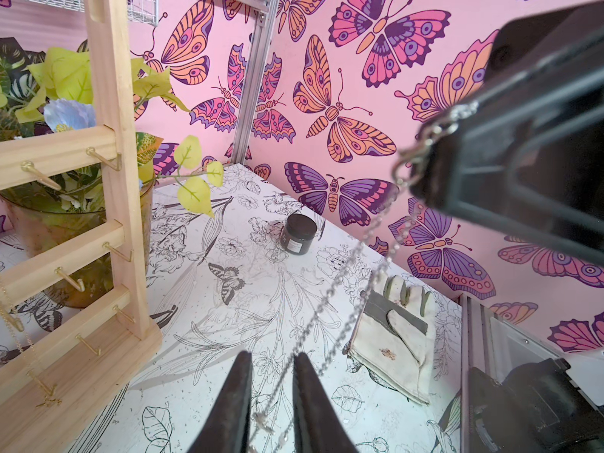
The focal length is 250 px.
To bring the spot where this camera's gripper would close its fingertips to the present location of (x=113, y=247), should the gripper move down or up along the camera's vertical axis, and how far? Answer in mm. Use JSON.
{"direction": "up", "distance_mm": 30}

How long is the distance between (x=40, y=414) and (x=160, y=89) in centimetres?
37.2

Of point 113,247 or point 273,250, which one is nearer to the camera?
point 113,247

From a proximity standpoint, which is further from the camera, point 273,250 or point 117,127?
point 273,250

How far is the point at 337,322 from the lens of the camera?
47.7 cm

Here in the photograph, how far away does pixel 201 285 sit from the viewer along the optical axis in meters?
0.43

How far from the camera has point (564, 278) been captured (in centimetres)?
58.1

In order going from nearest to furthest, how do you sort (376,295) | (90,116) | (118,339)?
(90,116) → (118,339) → (376,295)

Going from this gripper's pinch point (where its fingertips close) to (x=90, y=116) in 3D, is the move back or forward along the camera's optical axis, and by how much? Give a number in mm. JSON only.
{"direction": "forward", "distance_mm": 115}

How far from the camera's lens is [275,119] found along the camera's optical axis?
750mm

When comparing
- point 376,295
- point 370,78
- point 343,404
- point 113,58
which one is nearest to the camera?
point 113,58

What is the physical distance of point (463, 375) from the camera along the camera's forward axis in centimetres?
49.3

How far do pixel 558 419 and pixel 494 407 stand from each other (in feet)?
0.28

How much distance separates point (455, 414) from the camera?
431mm

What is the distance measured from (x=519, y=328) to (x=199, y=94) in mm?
924

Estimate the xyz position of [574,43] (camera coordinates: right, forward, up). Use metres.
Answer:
(0.066, 0.070, 0.042)

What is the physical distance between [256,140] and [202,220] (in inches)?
14.48

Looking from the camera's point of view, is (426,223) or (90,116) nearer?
(90,116)

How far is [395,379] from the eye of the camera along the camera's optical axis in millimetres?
428

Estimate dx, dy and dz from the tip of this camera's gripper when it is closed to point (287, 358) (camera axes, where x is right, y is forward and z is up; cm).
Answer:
(-1.5, 29.6, -13.9)

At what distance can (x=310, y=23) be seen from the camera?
0.61 meters

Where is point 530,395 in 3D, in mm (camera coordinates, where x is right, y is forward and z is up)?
(277, 350, -194)

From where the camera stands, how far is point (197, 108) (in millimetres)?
620

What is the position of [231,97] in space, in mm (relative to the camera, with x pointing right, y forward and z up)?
(-207, 702, 346)

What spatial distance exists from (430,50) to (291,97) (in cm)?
33.0

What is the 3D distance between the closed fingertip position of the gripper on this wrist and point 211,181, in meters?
0.28

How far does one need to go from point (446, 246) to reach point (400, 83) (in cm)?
37.3
